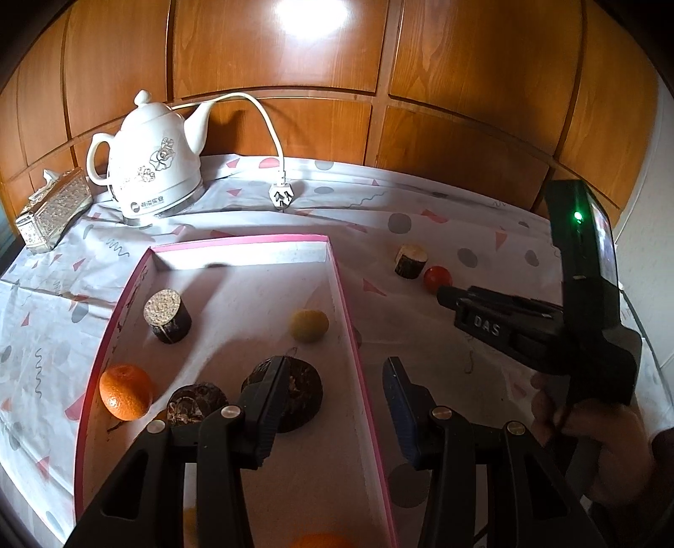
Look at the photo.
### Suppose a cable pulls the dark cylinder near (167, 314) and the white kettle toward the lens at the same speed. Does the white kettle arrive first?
no

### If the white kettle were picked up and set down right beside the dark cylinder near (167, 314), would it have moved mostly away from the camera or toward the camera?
toward the camera

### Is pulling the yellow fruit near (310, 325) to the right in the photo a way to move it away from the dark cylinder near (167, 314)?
yes

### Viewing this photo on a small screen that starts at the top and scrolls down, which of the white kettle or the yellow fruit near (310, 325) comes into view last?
the yellow fruit

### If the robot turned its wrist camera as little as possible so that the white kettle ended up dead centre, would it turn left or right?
left

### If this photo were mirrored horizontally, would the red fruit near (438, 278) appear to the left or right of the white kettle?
left

